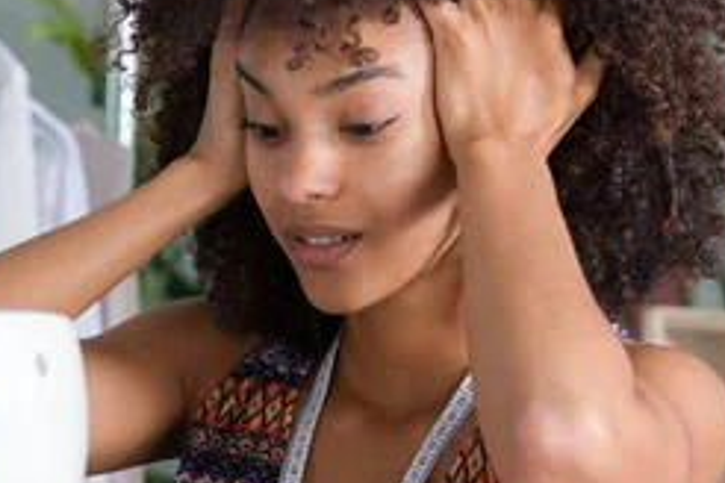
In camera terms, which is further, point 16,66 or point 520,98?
point 16,66

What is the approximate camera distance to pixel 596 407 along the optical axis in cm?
173

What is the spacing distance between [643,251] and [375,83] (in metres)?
0.30

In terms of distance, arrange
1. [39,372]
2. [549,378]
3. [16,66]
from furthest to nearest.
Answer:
1. [16,66]
2. [549,378]
3. [39,372]

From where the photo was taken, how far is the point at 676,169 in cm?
200

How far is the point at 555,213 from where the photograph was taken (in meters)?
1.83

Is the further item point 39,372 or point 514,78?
point 514,78

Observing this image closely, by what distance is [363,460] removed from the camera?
197 centimetres

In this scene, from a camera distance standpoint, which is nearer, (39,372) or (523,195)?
(39,372)

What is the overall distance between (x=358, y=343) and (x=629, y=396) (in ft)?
1.05

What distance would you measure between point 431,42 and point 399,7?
4 cm

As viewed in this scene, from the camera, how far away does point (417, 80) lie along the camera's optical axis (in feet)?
6.05

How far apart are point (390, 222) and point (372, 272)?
0.12ft

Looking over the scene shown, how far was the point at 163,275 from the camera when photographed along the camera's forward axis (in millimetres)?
4164

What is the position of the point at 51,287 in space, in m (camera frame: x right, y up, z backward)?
(-0.23, -0.03, -2.03)

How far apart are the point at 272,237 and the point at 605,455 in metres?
0.45

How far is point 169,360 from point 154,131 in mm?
180

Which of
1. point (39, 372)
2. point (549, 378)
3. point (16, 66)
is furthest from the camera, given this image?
point (16, 66)

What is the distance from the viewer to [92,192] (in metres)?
3.31

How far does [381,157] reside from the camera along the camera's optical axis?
185cm

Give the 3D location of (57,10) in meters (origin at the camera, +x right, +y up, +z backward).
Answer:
(-0.44, 0.33, -3.95)

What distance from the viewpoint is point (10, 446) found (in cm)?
144

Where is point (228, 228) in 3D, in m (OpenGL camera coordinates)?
(-0.10, 0.01, -2.13)
